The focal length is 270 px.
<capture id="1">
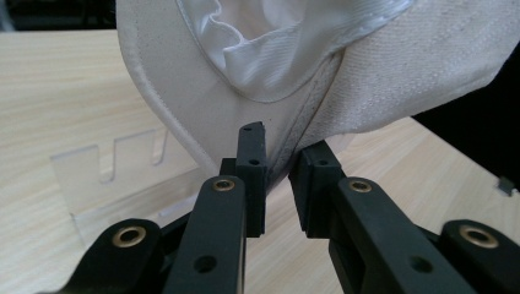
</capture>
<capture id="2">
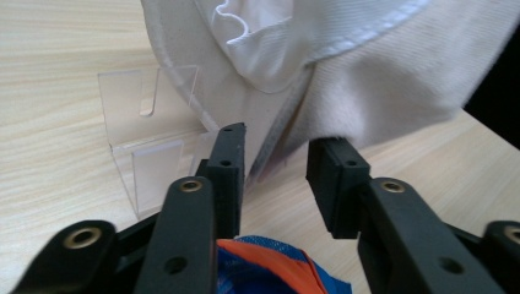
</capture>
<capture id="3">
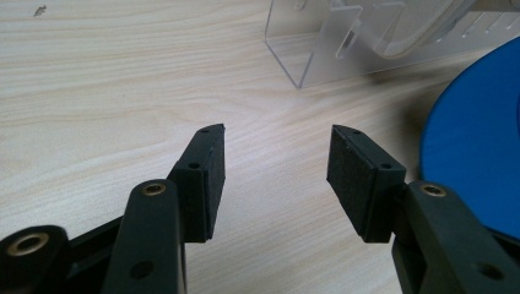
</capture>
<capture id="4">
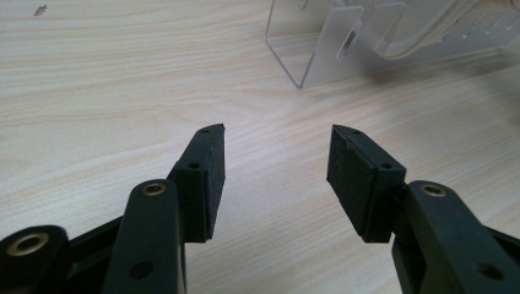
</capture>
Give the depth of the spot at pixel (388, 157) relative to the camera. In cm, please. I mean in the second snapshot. 30.0cm.
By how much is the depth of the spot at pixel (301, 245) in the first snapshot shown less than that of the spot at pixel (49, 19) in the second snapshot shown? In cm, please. 4.4cm.
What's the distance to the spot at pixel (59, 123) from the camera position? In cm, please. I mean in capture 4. 16.1cm.
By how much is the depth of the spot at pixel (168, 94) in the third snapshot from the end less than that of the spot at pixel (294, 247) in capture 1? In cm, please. 4.4cm.
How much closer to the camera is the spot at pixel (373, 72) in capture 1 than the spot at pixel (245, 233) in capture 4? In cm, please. 6.3cm.
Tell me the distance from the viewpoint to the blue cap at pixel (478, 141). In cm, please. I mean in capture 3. 16.7cm.
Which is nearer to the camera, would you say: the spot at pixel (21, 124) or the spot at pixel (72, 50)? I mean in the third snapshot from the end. The spot at pixel (21, 124).
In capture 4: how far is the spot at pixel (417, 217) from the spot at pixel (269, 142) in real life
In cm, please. 12.1cm.
